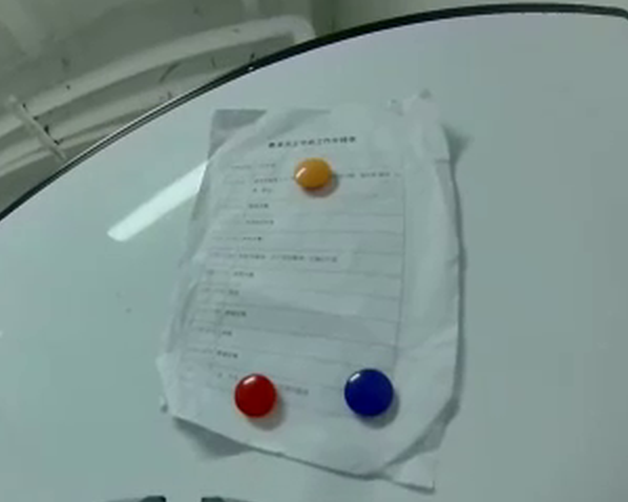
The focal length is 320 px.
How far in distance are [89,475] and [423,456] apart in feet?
0.860

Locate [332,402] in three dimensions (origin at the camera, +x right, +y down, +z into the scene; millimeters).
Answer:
(17, 93, 195)

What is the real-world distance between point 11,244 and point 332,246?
17.96 inches

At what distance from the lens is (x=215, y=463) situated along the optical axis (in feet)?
0.590

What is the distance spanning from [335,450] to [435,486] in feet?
0.216

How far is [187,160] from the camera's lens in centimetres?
32.5

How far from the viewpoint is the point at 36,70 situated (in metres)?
1.503

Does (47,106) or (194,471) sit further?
(47,106)

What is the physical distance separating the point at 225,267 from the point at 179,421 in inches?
5.00

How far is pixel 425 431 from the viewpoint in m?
0.181

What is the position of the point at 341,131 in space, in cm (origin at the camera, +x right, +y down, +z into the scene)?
(2.7, -10.4, 30.1)

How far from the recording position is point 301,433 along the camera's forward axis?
18.6cm

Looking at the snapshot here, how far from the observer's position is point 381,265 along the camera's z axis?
23.7cm

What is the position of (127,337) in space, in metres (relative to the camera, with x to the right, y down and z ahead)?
(-0.159, 0.070, 0.236)

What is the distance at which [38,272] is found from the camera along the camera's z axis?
0.297 metres

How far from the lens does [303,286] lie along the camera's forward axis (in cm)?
23.6

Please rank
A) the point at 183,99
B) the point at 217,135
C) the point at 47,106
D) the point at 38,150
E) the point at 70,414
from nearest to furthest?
1. the point at 70,414
2. the point at 217,135
3. the point at 183,99
4. the point at 47,106
5. the point at 38,150

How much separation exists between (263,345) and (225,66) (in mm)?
1643

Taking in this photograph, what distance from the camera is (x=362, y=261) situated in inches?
9.45

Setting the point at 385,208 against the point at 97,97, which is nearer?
the point at 385,208

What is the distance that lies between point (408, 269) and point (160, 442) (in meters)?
0.220

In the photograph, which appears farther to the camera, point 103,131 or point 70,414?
point 103,131

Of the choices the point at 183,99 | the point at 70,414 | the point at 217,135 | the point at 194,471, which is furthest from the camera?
the point at 183,99
